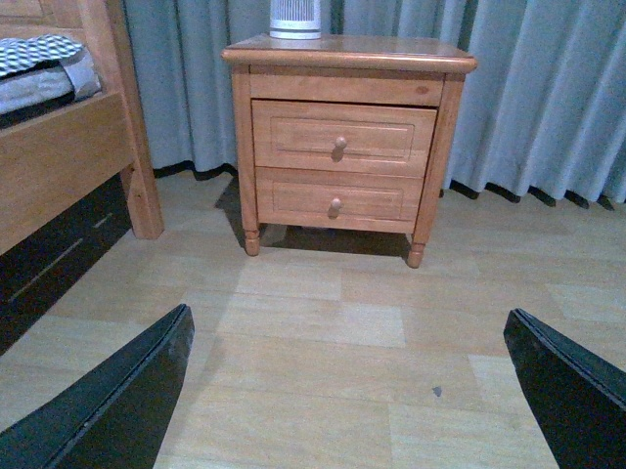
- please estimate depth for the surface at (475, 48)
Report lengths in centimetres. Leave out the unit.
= 101.8
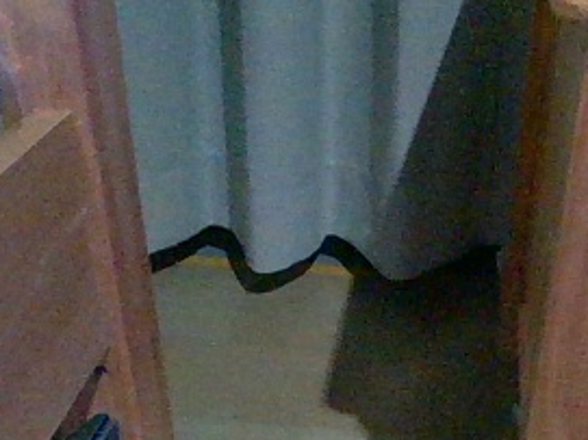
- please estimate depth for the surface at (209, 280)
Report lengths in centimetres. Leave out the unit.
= 105.6
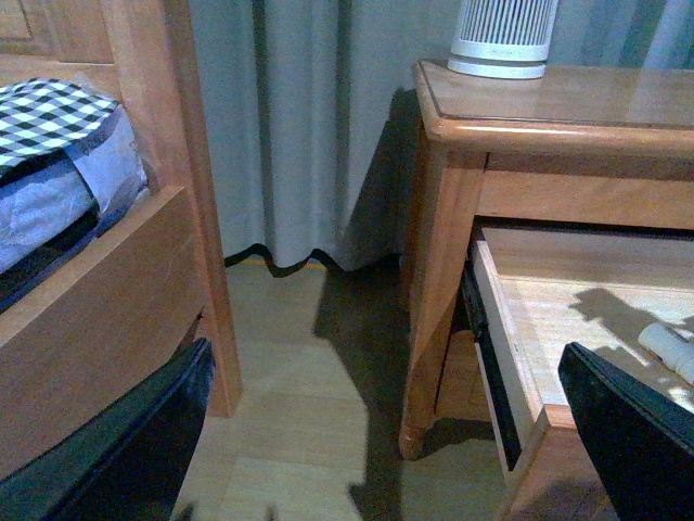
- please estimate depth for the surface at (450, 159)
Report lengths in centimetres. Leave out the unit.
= 38.0
